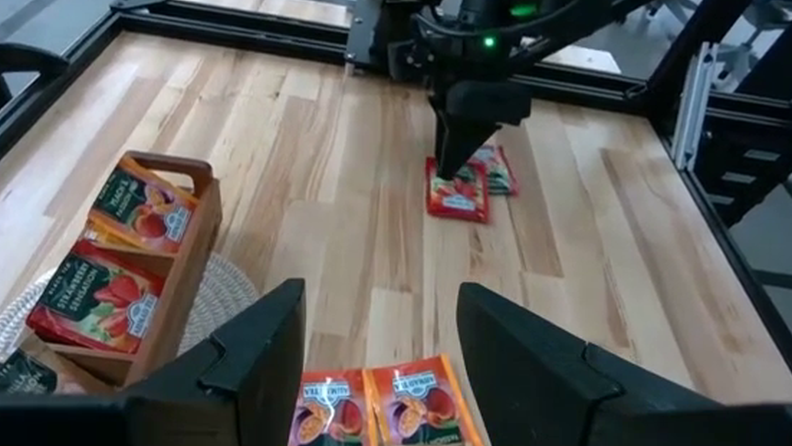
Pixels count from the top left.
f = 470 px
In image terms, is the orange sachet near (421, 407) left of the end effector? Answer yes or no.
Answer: no
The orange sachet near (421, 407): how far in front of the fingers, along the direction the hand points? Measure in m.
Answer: 0.165 metres
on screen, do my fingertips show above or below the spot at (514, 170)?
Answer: below
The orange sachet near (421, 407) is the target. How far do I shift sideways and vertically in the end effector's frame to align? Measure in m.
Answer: right by 0.040 metres, down by 0.176 metres
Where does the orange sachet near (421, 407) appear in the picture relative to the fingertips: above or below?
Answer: below
